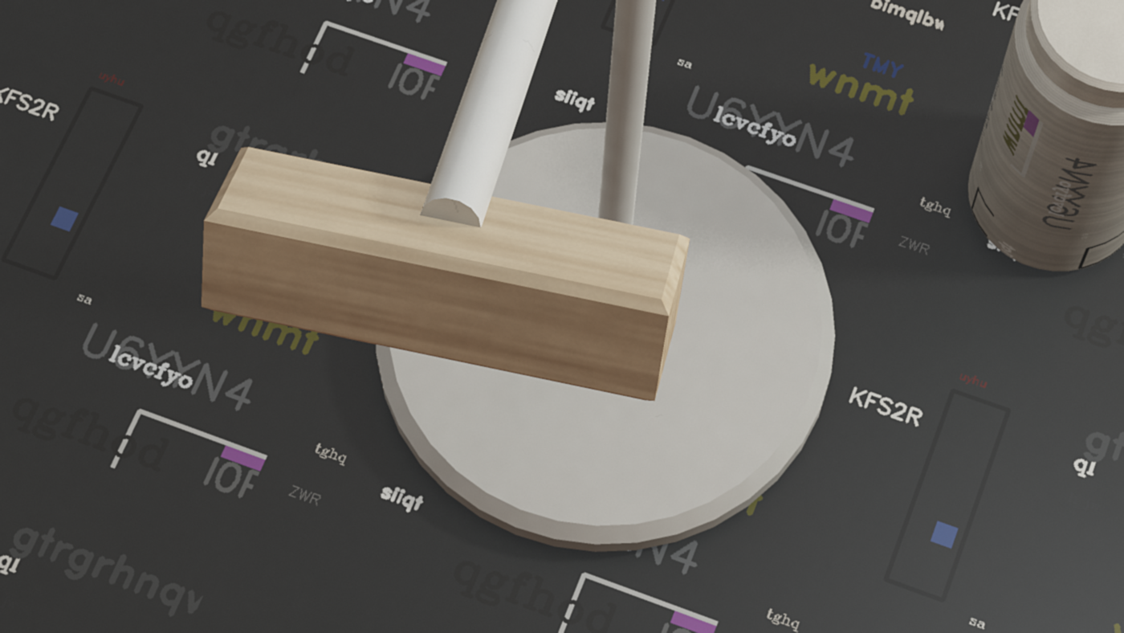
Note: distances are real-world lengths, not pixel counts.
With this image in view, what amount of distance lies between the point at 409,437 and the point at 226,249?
1.479ft

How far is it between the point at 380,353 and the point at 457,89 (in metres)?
0.117

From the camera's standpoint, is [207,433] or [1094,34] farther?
[207,433]

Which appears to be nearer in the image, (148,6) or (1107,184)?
(1107,184)

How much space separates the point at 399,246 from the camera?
1.725 ft

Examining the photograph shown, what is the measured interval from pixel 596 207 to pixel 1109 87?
20.3 centimetres

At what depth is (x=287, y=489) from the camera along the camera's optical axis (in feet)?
3.235

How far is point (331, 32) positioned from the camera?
1060mm

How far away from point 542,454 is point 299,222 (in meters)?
0.451

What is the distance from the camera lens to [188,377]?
1.003 meters

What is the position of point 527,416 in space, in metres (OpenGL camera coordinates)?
(-0.012, -0.035, -0.978)

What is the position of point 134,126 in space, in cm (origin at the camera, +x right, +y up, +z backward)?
(-16.0, 7.1, -104.4)

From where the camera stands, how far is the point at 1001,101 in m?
0.952

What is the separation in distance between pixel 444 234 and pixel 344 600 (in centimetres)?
45.8

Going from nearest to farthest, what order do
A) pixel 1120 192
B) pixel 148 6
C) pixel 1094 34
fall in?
pixel 1094 34, pixel 1120 192, pixel 148 6

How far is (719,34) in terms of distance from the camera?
3.477ft

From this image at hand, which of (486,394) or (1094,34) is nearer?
(1094,34)

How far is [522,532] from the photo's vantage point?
38.17 inches

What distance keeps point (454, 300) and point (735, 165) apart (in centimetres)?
50.1

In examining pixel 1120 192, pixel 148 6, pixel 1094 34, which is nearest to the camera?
pixel 1094 34

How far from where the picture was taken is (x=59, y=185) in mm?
1034

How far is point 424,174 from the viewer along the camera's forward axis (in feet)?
3.399

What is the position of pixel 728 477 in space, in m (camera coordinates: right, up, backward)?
(0.058, -0.056, -0.969)
